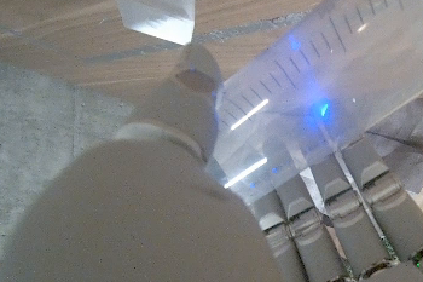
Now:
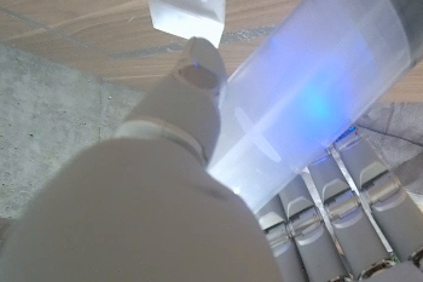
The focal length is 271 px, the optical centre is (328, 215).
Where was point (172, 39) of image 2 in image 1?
[145, 41]
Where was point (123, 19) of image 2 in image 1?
[94, 22]
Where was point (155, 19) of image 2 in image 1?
[125, 20]
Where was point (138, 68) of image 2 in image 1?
[112, 73]
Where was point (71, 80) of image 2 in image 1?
[41, 87]
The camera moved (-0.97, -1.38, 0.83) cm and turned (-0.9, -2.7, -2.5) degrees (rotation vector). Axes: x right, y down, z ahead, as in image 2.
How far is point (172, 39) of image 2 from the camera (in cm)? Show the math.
Same point in image 1: (145, 41)
Lens distortion: small, but non-square pixels can throw off triangulation
Estimated depth ≈ 39.0 cm
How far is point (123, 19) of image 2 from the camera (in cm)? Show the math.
Same point in image 1: (94, 22)
Lens distortion: small, but non-square pixels can throw off triangulation
Estimated depth ≈ 35.7 cm
